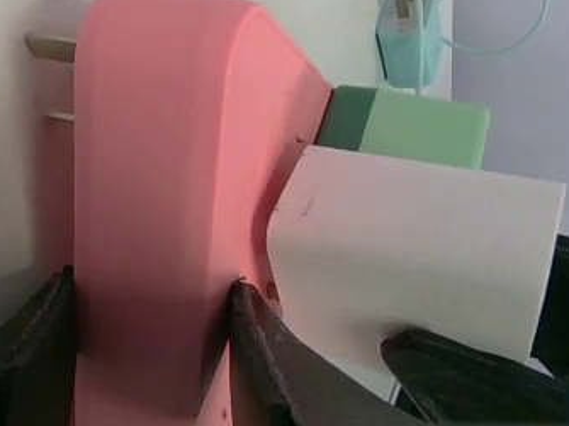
Operator: Tell me if point (204, 421) is beyond 32 cm from the camera. Yes or no?
Robot: no
Operator: From the camera, how far is point (500, 270)?
Robot: 14.1 cm
Operator: Pick the farther one: point (518, 133) or point (316, 216).
Robot: point (518, 133)
Operator: Point (14, 275) closer than point (340, 22)? Yes or no?
Robot: yes
Operator: Length of the straight line joining point (14, 275) and point (500, 270)?
Robot: 10.0 cm
Operator: How far away does point (432, 409) sit from the point where this was shot?
Robot: 14.9 cm
